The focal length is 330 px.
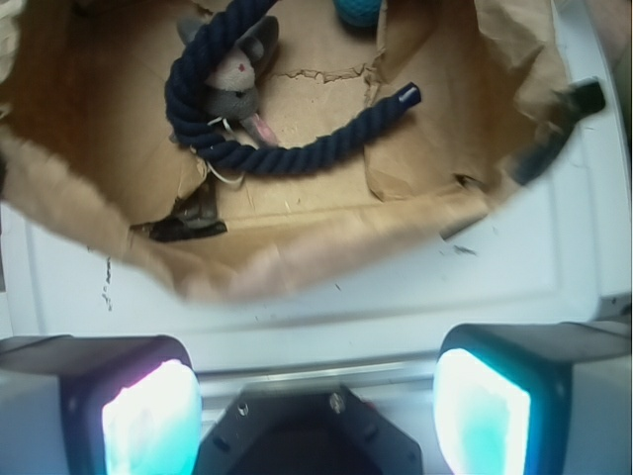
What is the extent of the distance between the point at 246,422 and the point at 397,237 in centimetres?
17.0

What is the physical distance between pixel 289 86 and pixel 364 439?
8.95 inches

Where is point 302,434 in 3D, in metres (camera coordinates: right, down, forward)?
(0.001, 0.118, 0.195)

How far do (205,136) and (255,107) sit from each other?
3.6 centimetres

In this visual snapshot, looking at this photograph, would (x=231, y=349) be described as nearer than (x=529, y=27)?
No

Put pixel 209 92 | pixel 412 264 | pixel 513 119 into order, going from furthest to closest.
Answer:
pixel 412 264 > pixel 209 92 > pixel 513 119

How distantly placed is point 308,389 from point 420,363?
0.241 ft

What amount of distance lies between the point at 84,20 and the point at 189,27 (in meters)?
0.092

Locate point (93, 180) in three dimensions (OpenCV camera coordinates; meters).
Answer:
(-0.141, -0.042, 0.215)

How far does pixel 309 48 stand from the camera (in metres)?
0.209

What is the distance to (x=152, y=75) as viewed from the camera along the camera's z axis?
211 millimetres

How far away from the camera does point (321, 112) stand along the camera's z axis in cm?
21.0

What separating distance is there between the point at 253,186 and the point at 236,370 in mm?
121

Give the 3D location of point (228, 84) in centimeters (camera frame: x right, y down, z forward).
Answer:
(-3.9, -8.6, 17.6)

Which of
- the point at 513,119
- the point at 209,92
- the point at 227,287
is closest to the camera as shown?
the point at 227,287

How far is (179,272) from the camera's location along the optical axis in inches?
3.19

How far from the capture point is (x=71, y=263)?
219mm

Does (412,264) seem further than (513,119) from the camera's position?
Yes

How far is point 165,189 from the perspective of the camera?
20.5 centimetres

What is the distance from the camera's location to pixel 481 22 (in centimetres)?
11.4

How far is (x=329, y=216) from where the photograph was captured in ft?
0.678

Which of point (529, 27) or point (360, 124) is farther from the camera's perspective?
point (360, 124)

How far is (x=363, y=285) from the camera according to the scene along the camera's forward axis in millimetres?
208
